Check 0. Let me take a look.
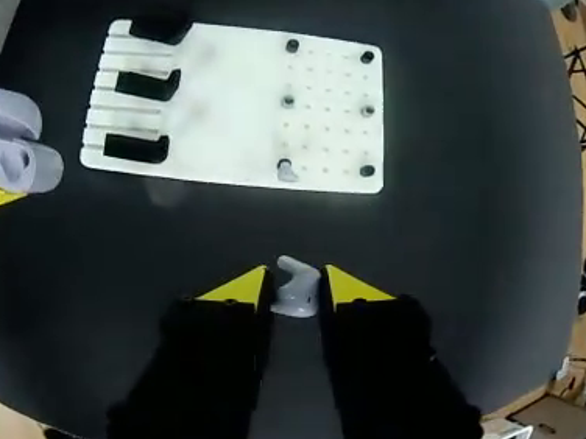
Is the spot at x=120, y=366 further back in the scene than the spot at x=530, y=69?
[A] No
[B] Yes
A
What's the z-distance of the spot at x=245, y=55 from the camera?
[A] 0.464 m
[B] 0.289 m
B
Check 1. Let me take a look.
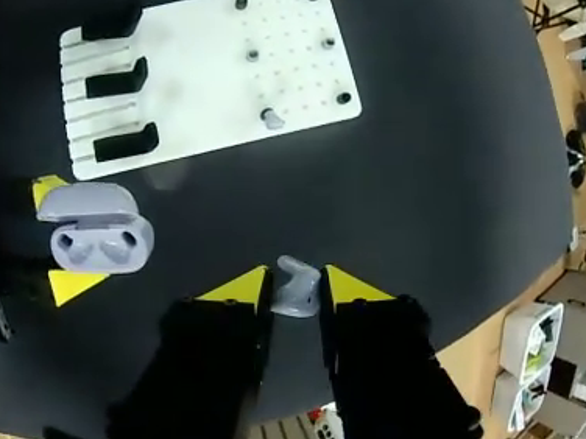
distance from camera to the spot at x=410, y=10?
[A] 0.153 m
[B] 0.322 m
B
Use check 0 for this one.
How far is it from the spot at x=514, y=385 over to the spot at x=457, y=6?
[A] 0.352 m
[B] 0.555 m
B
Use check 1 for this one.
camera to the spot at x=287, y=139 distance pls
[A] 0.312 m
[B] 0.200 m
A
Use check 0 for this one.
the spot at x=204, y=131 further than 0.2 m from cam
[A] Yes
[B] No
A
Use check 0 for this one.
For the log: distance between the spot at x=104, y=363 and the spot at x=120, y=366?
0.018 m
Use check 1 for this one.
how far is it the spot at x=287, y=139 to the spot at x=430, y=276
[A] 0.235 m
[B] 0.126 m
A
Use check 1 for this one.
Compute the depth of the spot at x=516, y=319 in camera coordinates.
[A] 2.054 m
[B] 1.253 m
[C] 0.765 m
B
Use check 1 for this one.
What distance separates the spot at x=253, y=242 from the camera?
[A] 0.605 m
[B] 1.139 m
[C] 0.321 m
C
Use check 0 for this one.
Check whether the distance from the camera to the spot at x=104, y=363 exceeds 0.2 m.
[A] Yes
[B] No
A
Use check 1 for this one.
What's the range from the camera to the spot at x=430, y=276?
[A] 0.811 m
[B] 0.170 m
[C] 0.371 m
C
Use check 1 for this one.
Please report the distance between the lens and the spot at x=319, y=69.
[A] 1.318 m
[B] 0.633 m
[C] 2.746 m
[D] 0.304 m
D
